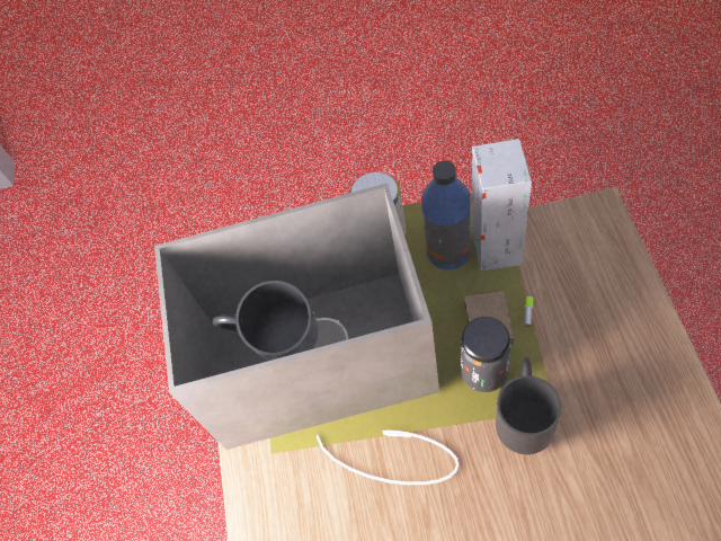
Of pixel (153, 349) and the box seen at (499, 203), the one sitting further away is pixel (153, 349).
The direct distance between the box seen at (499, 203) and the jar seen at (484, 354) works out to 7.6 in.
Checking the jar seen at (484, 354) against pixel (147, 271), the farther from the camera turns out to be pixel (147, 271).
Judging by eye, the mug seen at (527, 413) is 38.1 in from the camera.
Along the camera's viewing axis, pixel (233, 239) is 36.6 in out.
The distance of pixel (41, 274) from the mug seen at (527, 413) is about 63.9 in.
The Euclidean distance from pixel (553, 292) to pixel (266, 274) measures 16.1 in.
